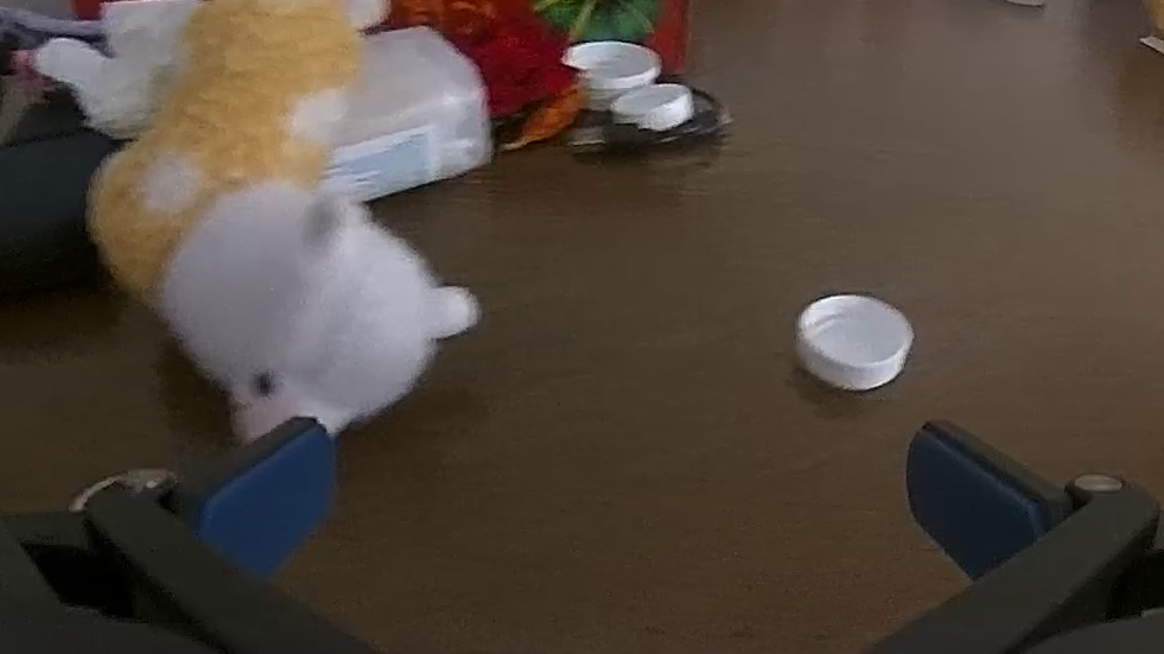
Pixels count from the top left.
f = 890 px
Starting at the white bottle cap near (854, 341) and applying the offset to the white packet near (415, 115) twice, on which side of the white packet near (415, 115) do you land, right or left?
left
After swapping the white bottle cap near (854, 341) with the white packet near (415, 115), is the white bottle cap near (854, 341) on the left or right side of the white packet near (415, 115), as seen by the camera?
left
